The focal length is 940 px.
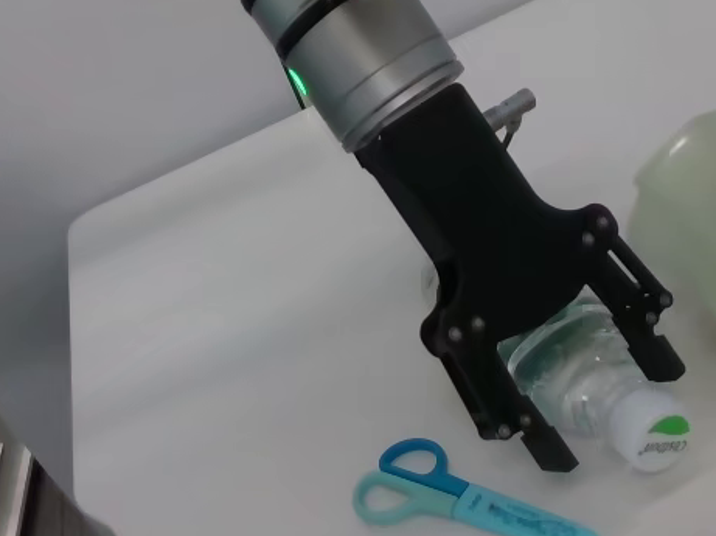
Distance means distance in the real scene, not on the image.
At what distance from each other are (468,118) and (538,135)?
351 millimetres

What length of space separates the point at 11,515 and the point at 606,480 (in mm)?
1537

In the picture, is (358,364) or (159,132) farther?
(159,132)

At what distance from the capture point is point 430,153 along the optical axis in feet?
1.123

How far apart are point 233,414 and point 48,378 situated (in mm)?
456

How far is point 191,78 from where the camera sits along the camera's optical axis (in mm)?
844

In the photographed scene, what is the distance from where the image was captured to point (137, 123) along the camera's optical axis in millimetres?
847

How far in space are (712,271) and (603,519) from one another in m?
0.141

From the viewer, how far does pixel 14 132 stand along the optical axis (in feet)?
2.684

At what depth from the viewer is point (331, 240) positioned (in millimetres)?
664

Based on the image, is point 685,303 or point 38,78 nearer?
point 685,303

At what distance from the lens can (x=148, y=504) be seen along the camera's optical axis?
0.506 meters

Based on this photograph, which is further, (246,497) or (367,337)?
(367,337)

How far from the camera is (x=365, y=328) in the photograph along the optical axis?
22.17 inches

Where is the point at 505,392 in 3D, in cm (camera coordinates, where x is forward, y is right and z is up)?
(36.4, 5.8, -4.9)

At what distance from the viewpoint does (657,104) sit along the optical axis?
65.3 cm

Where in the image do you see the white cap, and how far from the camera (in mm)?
(651, 432), 376 mm

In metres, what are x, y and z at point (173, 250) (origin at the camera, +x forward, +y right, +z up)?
(0.739, -0.144, 0.013)
